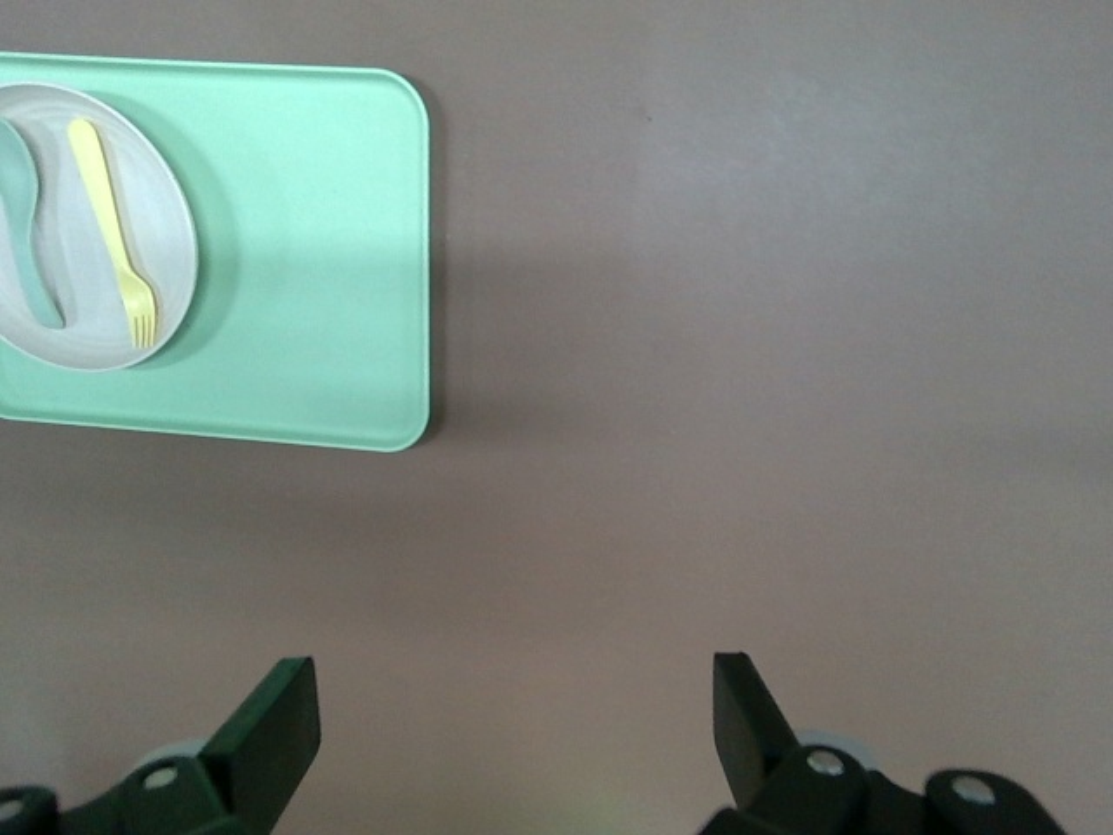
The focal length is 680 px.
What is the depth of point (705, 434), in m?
0.496
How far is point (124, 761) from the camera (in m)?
0.655
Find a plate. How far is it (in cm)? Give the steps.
Pixel: (94, 343)
Endpoints: (99, 101), (99, 369)
Size in pixels = 369 - 101 = 268 px
Real size ~ 19.3 cm
Distance from the camera = focal length * real size / size in pixels = 680 * 19.3 / 268 = 49.0 cm
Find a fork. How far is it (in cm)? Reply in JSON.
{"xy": [136, 294], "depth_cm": 49.5}
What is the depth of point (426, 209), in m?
0.459
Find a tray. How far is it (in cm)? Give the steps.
Pixel: (299, 347)
Endpoints: (205, 433), (222, 63)
Size in pixels = sqrt((222 - 205)**2 + (433 - 63)**2) = 370 px
Real size ~ 27.0 cm
Distance from the camera = focal length * real size / size in pixels = 680 * 27.0 / 370 = 49.6 cm
